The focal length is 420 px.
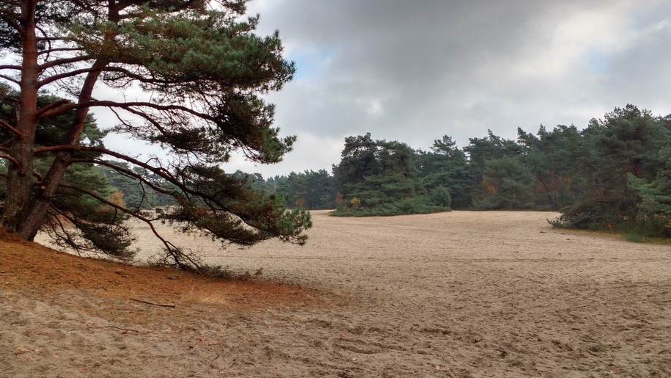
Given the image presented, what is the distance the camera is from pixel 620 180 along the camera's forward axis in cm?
2164

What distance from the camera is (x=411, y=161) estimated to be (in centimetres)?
4500

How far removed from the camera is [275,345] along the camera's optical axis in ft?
15.4

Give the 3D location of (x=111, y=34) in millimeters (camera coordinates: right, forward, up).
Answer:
(-3543, 6511, 2439)

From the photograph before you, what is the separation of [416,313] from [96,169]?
82.4ft

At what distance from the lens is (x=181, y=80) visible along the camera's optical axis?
21.9ft

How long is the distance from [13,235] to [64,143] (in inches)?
87.4

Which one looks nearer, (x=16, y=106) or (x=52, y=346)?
(x=52, y=346)

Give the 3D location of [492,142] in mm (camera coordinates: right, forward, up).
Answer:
(22639, 60189, 6780)

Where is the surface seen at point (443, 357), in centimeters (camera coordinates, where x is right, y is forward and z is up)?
(120, 466, -187)

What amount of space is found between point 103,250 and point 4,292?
4196mm

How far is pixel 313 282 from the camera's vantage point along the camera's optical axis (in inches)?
380

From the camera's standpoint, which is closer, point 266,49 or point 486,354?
point 486,354

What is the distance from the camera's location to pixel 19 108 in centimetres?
771

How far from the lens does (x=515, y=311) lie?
698 cm

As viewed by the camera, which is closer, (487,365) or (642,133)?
(487,365)

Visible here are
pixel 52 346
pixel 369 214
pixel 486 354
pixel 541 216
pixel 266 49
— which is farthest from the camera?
pixel 369 214

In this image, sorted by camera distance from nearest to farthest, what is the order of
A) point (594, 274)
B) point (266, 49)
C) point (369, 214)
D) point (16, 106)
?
point (266, 49) < point (16, 106) < point (594, 274) < point (369, 214)

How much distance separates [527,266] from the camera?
38.9 feet

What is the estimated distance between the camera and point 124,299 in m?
5.60

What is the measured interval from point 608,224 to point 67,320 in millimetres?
23614

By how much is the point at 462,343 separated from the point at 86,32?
23.0 feet

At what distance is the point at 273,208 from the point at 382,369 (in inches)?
164
